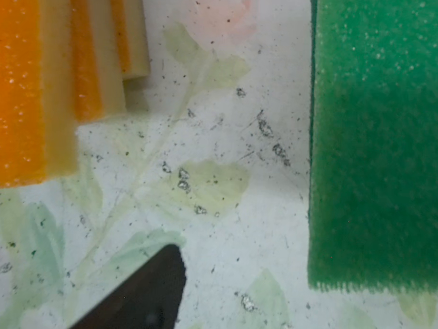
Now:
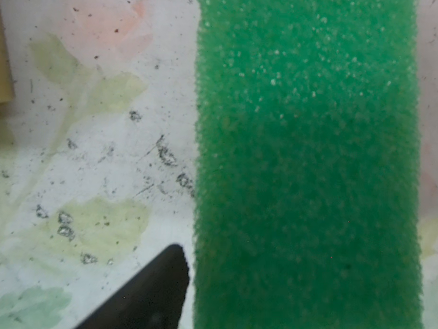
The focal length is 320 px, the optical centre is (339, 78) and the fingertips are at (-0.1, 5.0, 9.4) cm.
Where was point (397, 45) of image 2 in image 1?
out of view
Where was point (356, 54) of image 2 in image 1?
out of view
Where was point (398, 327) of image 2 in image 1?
out of view
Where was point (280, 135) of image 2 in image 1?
[383, 101]
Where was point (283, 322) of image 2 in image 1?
[382, 260]
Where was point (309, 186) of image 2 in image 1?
[407, 146]
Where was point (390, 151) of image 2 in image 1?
out of view
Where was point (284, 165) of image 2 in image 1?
[386, 126]
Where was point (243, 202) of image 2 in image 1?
[351, 155]
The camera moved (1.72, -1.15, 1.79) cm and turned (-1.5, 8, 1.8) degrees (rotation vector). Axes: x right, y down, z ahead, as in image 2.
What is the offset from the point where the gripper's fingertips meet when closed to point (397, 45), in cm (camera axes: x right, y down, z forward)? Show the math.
In image 1: out of view, so can't triangulate
Depth by eye ≈ 10.0 cm
Right of the camera = (x - centre x) × depth / focal length = (397 - 339) × 10.0 / 320 = 1.8 cm
Down from the camera = (y - centre y) × depth / focal length = (45 - 78) × 10.0 / 320 = -1.0 cm
From the fingertips = (right, down, depth) - fingertips = (1.8, -1.0, 10.0) - (-0.1, 5.0, 9.4) = (1.9, -6.0, 0.6) cm
Between the fingers? no
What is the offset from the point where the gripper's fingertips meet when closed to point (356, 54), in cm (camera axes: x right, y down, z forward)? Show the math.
In image 1: out of view, so can't triangulate
Depth by eye ≈ 9.8 cm
Right of the camera = (x - centre x) × depth / focal length = (356 - 339) × 9.8 / 320 = 0.5 cm
Down from the camera = (y - centre y) × depth / focal length = (54 - 78) × 9.8 / 320 = -0.7 cm
From the fingertips = (right, down, depth) - fingertips = (0.5, -0.7, 9.8) - (-0.1, 5.0, 9.4) = (0.6, -5.7, 0.4) cm
Between the fingers? no
